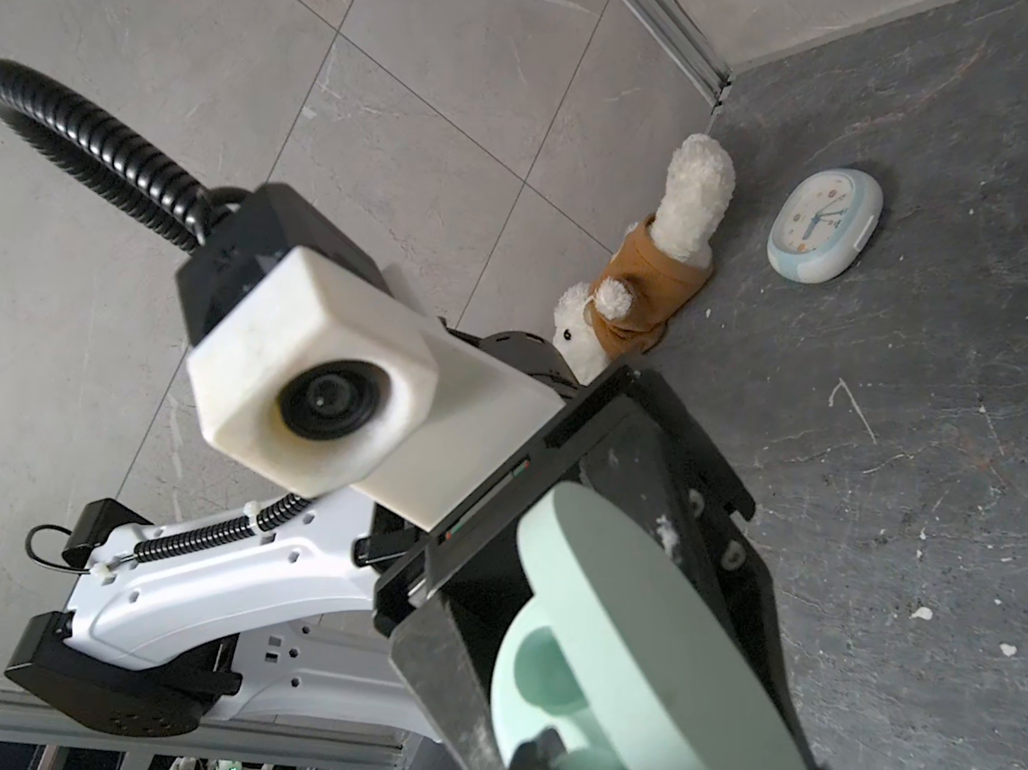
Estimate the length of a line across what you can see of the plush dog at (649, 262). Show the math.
True span: about 9.5 cm
Opposite edges: (623, 242), (692, 296)
Span in pixels = sqrt((692 - 623)^2 + (296 - 242)^2) = 88 px
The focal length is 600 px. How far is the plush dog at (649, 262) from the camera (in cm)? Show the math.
Distance = focal length * true span / span in pixels = 600 * 9.5 / 88 = 64.8 cm
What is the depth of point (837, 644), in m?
0.45
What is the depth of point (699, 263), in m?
0.67
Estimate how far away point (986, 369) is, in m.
0.44
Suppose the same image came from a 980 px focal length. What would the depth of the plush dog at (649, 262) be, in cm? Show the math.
Distance = focal length * true span / span in pixels = 980 * 9.5 / 88 = 105.8 cm
